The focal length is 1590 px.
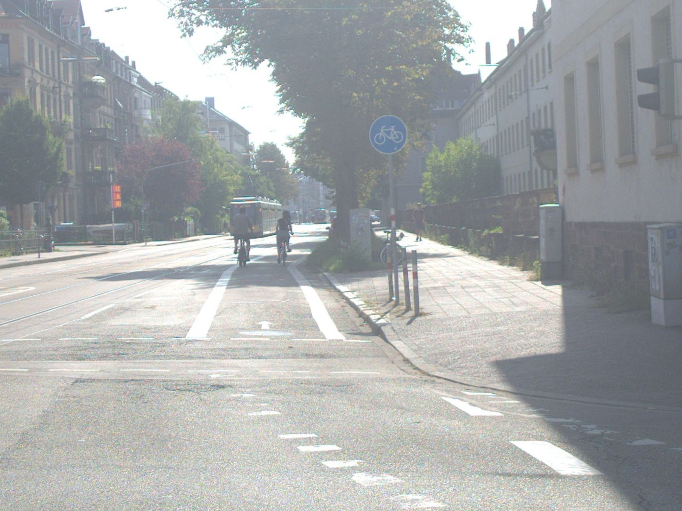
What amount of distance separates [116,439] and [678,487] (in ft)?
12.8

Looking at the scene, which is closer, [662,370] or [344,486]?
[344,486]

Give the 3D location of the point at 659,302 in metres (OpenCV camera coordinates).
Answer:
(3.71, 0.54, 18.59)

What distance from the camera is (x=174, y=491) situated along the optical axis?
841 cm

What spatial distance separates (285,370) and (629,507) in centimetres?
786

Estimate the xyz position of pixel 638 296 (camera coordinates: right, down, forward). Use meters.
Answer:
(3.46, 0.48, 18.61)

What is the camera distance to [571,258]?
1090 inches

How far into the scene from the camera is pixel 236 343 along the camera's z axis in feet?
61.6

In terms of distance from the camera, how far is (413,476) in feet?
28.7

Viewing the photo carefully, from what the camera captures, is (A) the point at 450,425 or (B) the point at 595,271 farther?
(B) the point at 595,271

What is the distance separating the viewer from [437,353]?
17429mm

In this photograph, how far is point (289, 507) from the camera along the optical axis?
8.06 metres

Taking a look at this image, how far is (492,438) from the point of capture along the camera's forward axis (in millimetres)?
10347

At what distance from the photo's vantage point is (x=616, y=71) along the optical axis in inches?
897

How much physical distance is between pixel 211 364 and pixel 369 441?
5.82m

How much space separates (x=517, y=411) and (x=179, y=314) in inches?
501

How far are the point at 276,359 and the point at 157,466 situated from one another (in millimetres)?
7279

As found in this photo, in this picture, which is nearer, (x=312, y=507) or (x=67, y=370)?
(x=312, y=507)

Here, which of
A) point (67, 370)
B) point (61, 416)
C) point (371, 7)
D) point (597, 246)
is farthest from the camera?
point (371, 7)

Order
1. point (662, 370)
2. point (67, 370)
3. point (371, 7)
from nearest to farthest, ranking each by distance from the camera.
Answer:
point (662, 370)
point (67, 370)
point (371, 7)

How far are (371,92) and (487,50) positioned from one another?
452 inches

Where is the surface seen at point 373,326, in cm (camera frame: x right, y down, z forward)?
(45, 98, 2226)

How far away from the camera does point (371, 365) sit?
1616 cm
